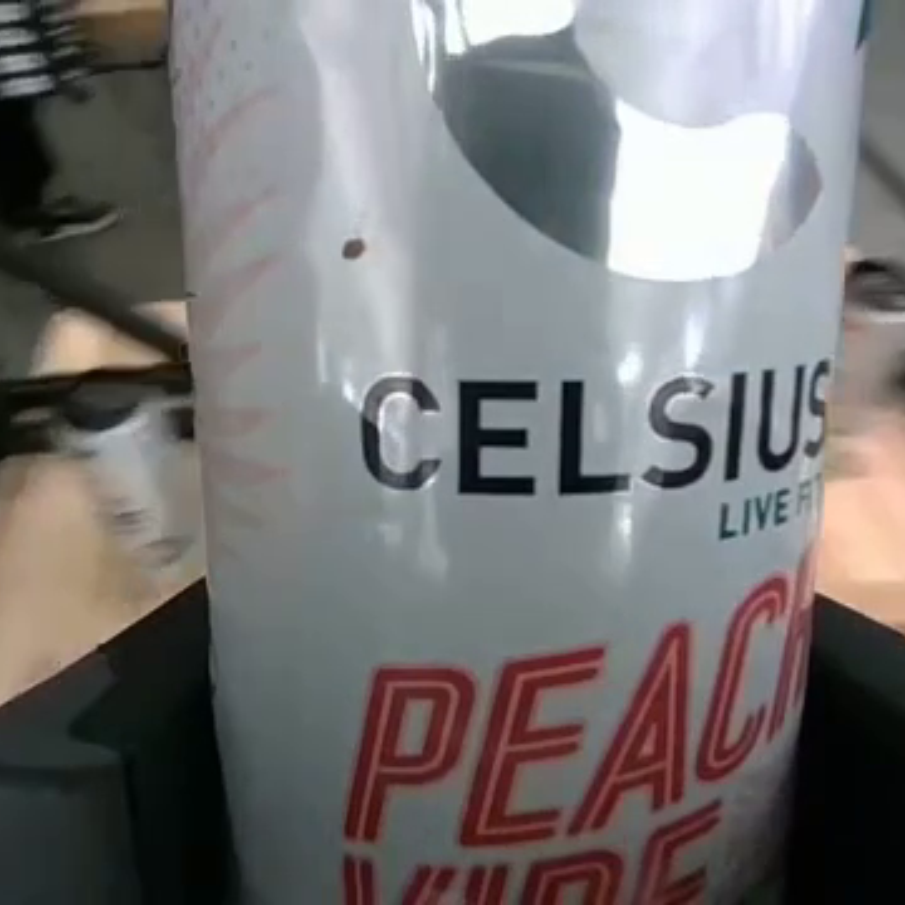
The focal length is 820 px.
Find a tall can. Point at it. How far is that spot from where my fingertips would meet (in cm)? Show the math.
Where the fingertips would meet: pixel (497, 588), depth ≈ 10.9 cm
Tall can: pixel (519, 189), depth ≈ 5.2 cm
Ahead = object depth - fingertip depth = 5.2 - 10.9 = -5.7 cm
Right of the fingertips ≈ -0.4 cm
Down from the fingertips ≈ -3.5 cm
Total distance = √(ahead² + right² + down²) = √((-5.7)² + (-0.4)² + (-3.5)²) = 6.7 cm
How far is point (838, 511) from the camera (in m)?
0.57
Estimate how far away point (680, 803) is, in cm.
6.1
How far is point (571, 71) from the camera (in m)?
0.05
